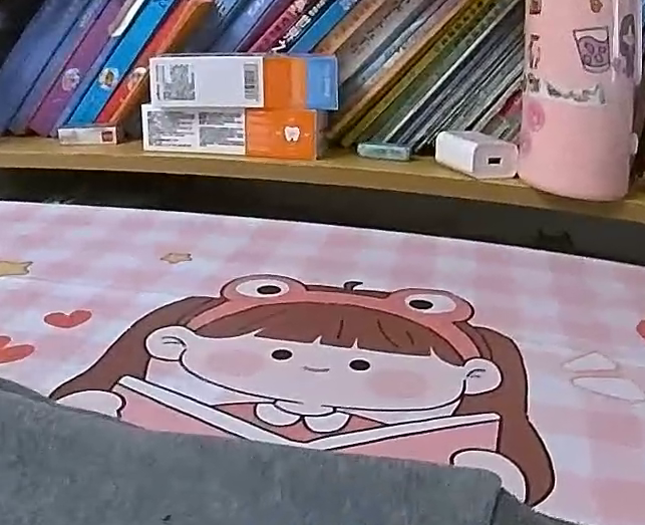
Depth of the point at (x=422, y=96) from the viewer?
Options: 16.3 cm | 60.2 cm | 31.3 cm
Answer: 60.2 cm
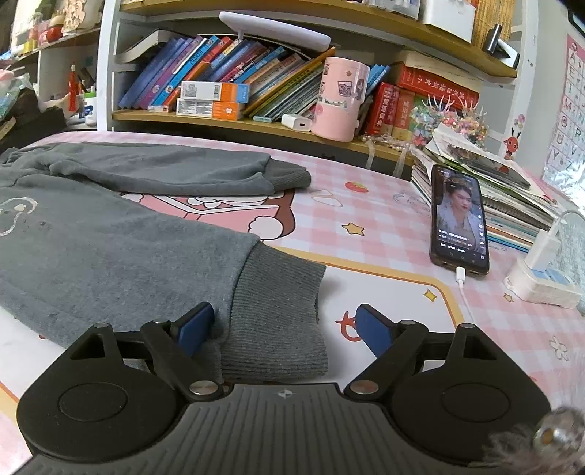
Depth of the point at (x=310, y=163) from the viewer?
Options: 102.4 cm | 46.6 cm | 31.5 cm | 69.1 cm
Answer: 46.6 cm
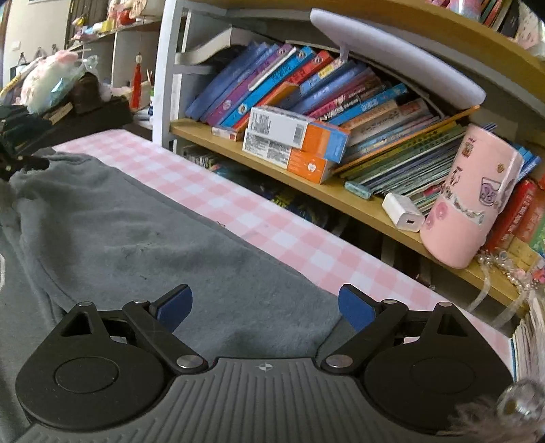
Depth of the point at (x=231, y=289) from the viewer?
Options: 30.2 cm | 21.4 cm
Answer: 21.4 cm
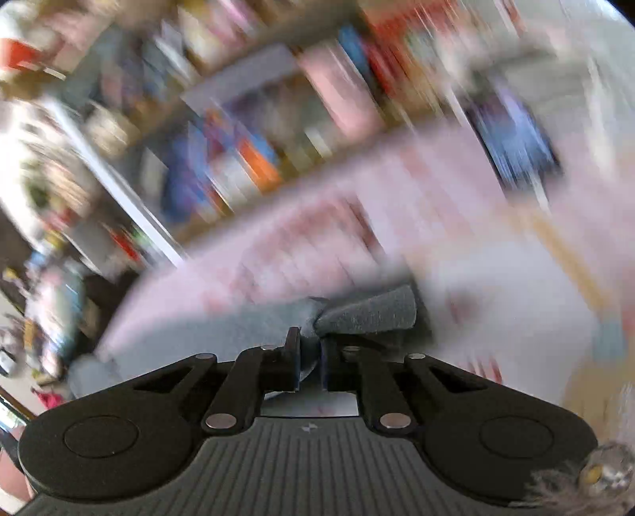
Depth of the point at (x=519, y=164) from the viewer?
Options: 41.7 cm | 23.0 cm
Answer: 23.0 cm
